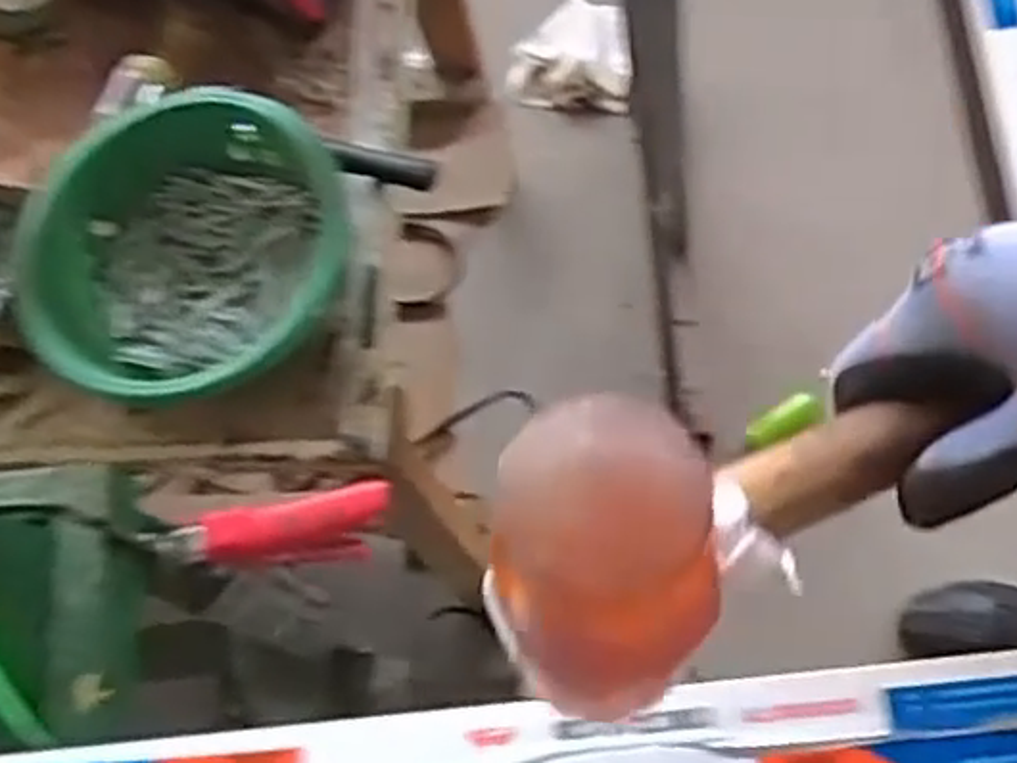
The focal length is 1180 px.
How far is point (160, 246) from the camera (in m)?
0.783
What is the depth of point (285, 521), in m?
0.749
